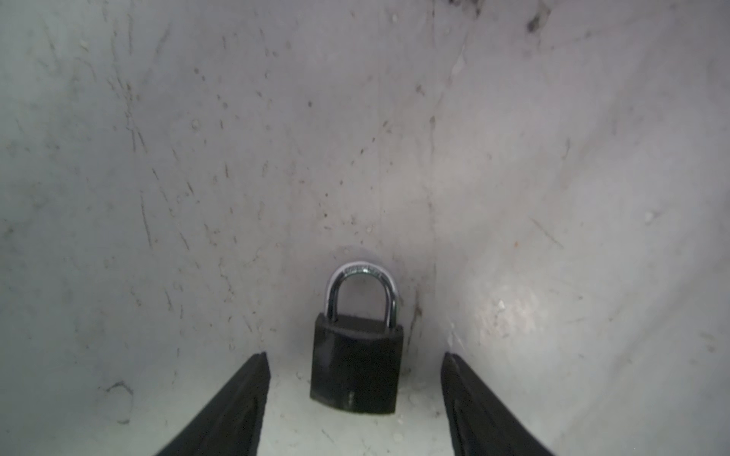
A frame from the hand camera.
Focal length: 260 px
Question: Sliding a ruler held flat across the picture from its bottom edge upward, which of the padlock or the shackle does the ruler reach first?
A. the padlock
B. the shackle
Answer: A

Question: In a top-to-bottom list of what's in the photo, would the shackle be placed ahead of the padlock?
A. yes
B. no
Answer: A

